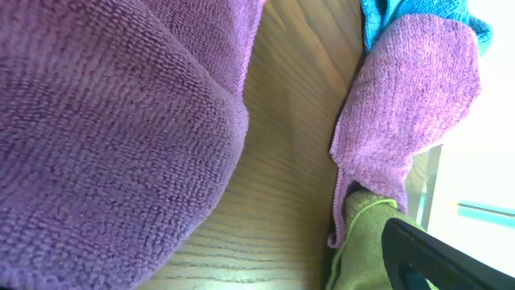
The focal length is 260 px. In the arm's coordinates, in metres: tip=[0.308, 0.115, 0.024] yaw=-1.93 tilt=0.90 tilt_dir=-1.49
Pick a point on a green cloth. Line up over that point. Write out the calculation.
Green cloth: pixel (358, 271)
Going straight down, the gripper lands at: (192, 214)
Gap right in the image ≈ 0.132 m
Gap up in the image ≈ -0.073 m
Image right, in the arm's axes = (cos(yaw), sin(yaw)) = (cos(-1.93), sin(-1.93)) = (-0.352, -0.936)
Image up, in the arm's axes = (-sin(yaw), cos(yaw)) = (0.936, -0.352)
Move = gap right × image right + gap up × image up = 0.132 × (-0.352, -0.936) + (-0.073) × (0.936, -0.352) = (-0.115, -0.098) m
Target = tip + move = (0.308, 0.115) + (-0.115, -0.098) = (0.193, 0.017) m
Distance to move = √((-0.115)² + (-0.098)²) = 0.151 m
Lined up already (within 0.02 m)? 0.151 ≥ 0.02, so no
